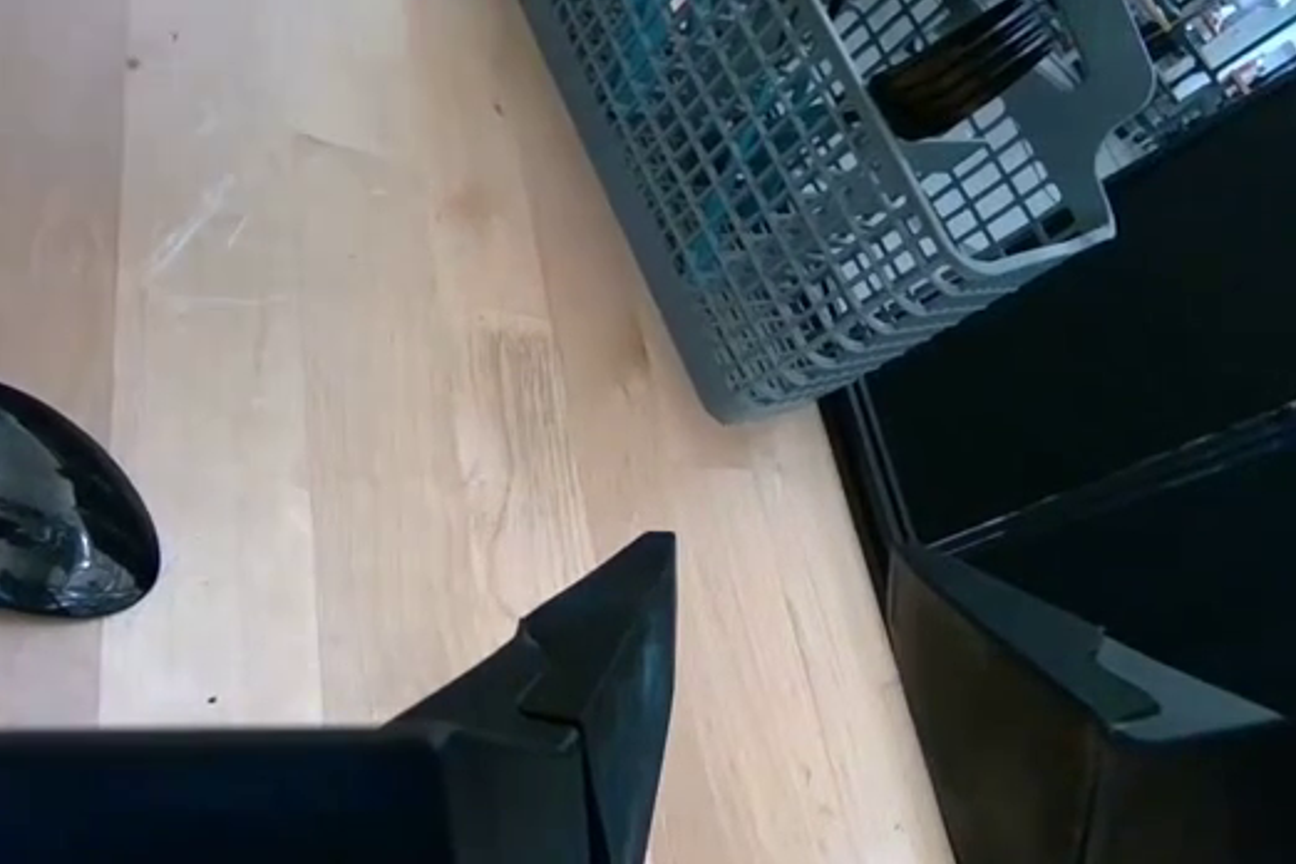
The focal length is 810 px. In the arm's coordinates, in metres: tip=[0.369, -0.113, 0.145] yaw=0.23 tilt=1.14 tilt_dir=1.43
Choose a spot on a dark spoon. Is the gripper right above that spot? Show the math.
Dark spoon: at (36, 537)
Where the gripper would land: (372, 778)
Offset right in the image ≈ -0.088 m
Offset up in the image ≈ 0.032 m
Image right, in the arm's axes = (cos(yaw), sin(yaw)) = (cos(0.23), sin(0.23)) = (0.974, 0.228)
Image up, in the arm's axes = (-sin(yaw), cos(yaw)) = (-0.228, 0.974)
Move = offset right × image right + offset up × image up = -0.088 × (0.974, 0.228) + 0.032 × (-0.228, 0.974) = (-0.093, 0.011) m
Goal = tip + move = (0.369, -0.113) + (-0.093, 0.011) = (0.276, -0.102) m
Length of the move = √((-0.093)² + 0.011²) = 0.094 m
Lined up (within 0.02 m)? 0.094 ≥ 0.02, so no
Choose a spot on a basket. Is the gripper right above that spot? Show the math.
Basket: at (830, 234)
Where the gripper would land: (372, 778)
Offset right in the image ≈ 0.091 m
Offset up in the image ≈ 0.191 m
Image right, in the arm's axes = (cos(yaw), sin(yaw)) = (cos(0.23), sin(0.23)) = (0.974, 0.228)
Image up, in the arm's axes = (-sin(yaw), cos(yaw)) = (-0.228, 0.974)
Move = offset right × image right + offset up × image up = 0.091 × (0.974, 0.228) + 0.191 × (-0.228, 0.974) = (0.045, 0.207) m
Goal = tip + move = (0.369, -0.113) + (0.045, 0.207) = (0.414, 0.094) m
Length of the move = √(0.045² + 0.207²) = 0.212 m
Lined up (within 0.02 m)? 0.212 ≥ 0.02, so no
